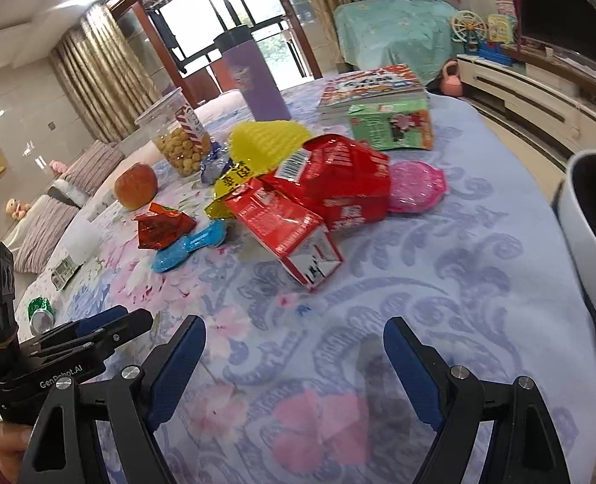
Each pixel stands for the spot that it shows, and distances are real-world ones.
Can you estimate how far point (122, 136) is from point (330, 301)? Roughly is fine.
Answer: 2.64 m.
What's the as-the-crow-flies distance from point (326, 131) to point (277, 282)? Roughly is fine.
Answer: 0.22 m.
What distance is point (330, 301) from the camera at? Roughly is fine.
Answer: 0.14 m.
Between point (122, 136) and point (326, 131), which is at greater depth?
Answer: Point (122, 136).
